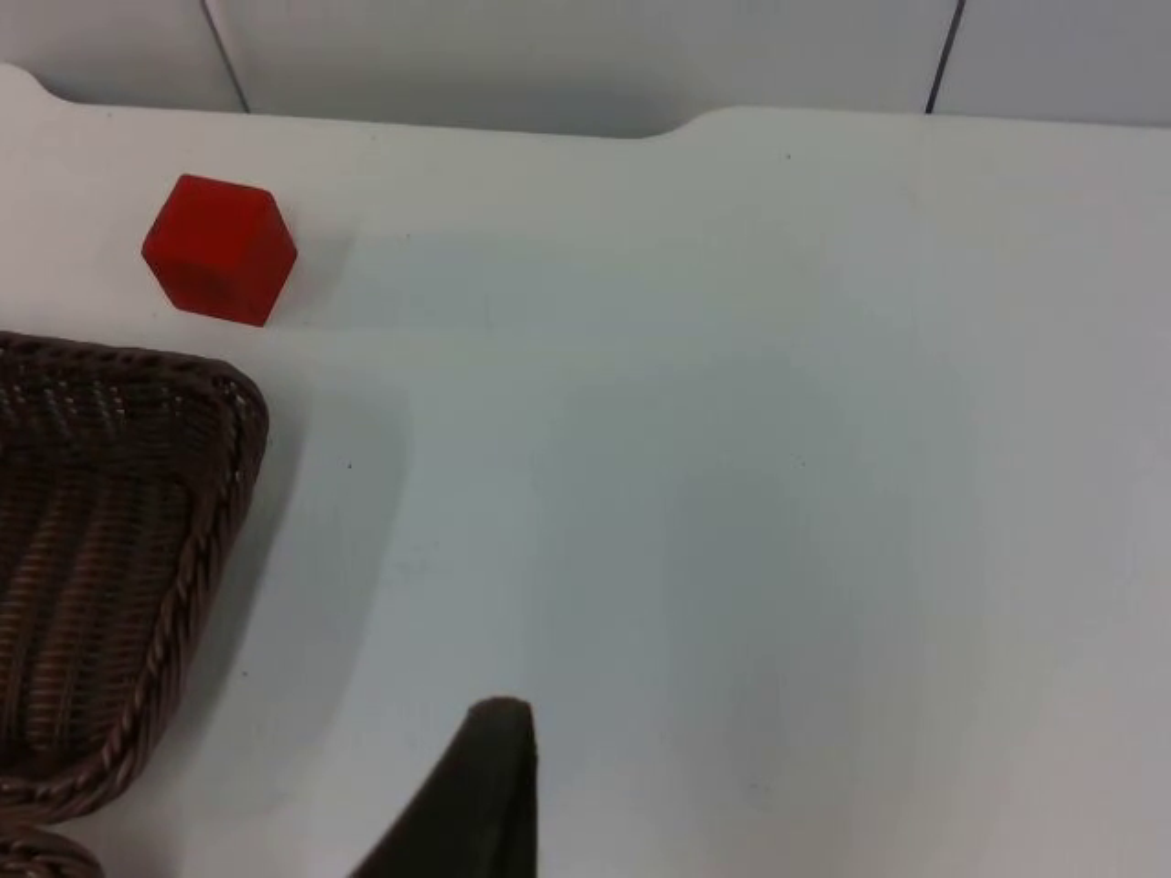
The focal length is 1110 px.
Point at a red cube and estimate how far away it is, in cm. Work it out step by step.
Location: (220, 247)
Opposite edges: (148, 233), (293, 265)
Apparent span = √((293 − 148)² + (265 − 233)²) = 148 px
True span ≈ 7.1 cm
Depth = focal length × true span / apparent span = 1110 × 7.1 / 148 = 53.2 cm
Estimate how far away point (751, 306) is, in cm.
55.8
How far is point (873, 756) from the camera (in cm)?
44.9
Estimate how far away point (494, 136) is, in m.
0.621
